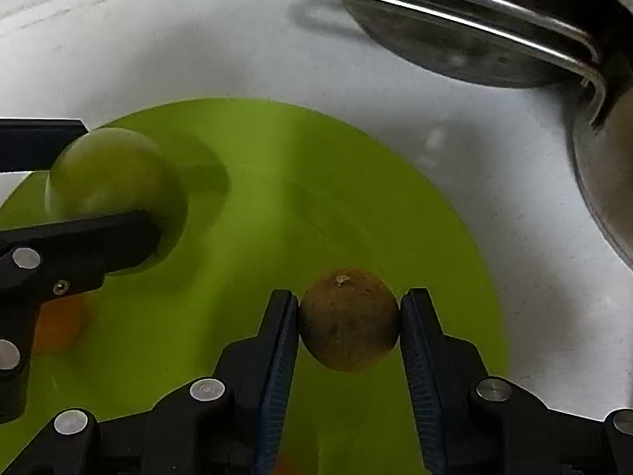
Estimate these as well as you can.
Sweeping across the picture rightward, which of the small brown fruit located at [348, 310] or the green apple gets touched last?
the small brown fruit
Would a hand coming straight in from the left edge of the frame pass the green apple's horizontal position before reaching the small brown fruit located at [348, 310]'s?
yes
